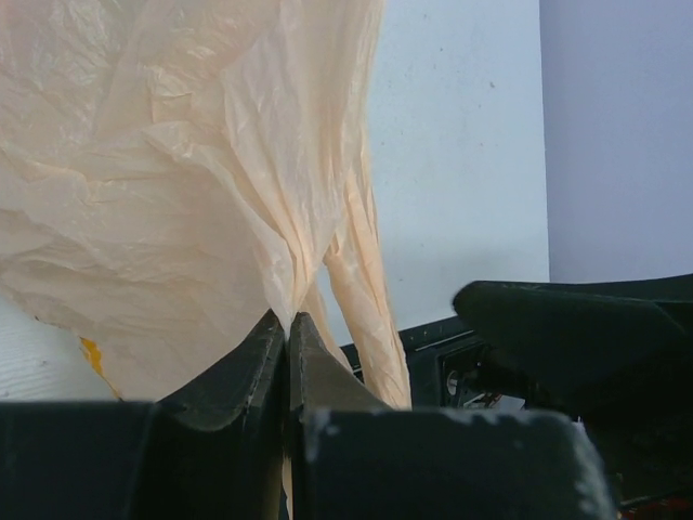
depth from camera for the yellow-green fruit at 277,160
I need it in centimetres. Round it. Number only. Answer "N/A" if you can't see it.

N/A

